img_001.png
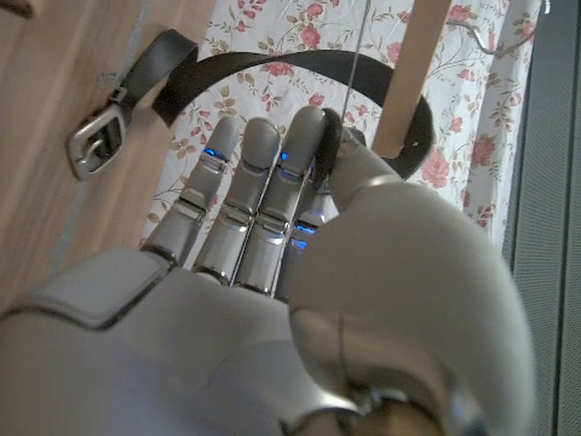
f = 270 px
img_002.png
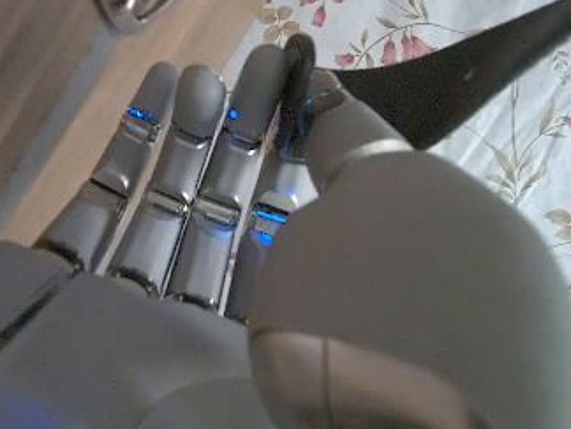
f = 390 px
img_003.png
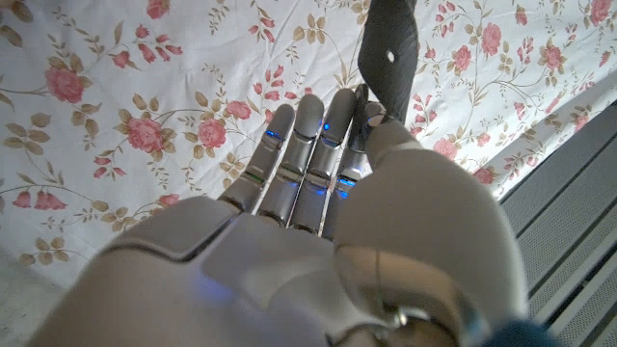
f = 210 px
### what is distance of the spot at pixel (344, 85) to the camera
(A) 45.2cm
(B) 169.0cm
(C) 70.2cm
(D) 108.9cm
(A)

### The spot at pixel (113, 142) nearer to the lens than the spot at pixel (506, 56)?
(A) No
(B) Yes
(B)

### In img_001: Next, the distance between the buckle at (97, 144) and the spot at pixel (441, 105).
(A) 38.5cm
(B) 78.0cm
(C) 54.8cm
(B)

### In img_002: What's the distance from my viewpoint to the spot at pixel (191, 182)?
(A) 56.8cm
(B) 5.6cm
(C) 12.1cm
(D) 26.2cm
(C)

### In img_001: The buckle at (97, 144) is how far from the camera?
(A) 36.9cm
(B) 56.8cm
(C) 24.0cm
(C)

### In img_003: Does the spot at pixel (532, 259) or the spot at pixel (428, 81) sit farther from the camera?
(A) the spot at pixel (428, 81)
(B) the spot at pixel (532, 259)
(B)

